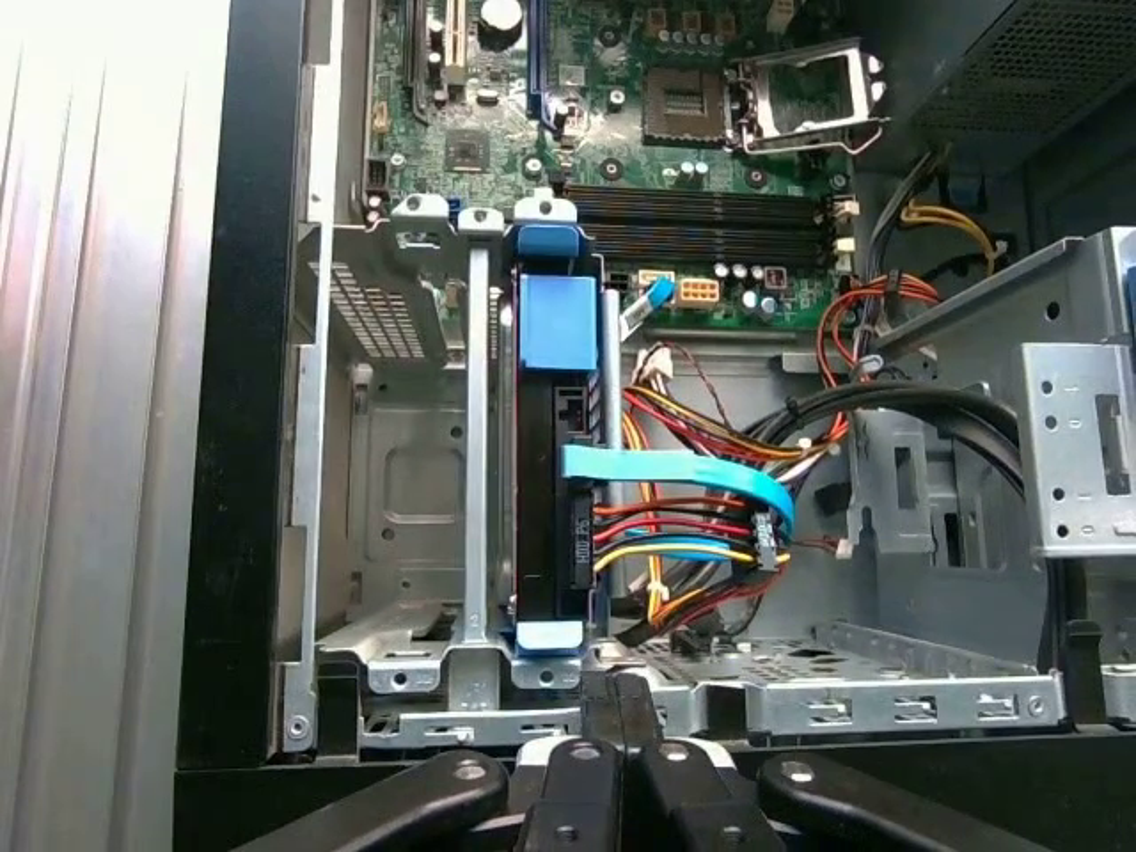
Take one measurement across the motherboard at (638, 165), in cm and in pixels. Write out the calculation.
True size ~ 24.7 cm
Opposite edges: (366, 165), (849, 165)
Size in pixels = 849 - 366 = 483 px
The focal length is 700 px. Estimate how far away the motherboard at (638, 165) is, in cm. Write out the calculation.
Depth = focal length * true size / size in pixels = 700 * 24.7 / 483 = 35.8 cm
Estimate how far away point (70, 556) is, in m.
0.32
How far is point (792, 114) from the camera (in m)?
0.37
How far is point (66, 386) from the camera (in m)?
0.33
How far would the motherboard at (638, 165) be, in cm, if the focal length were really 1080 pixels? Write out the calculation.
Depth = focal length * true size / size in pixels = 1080 * 24.7 / 483 = 55.2 cm
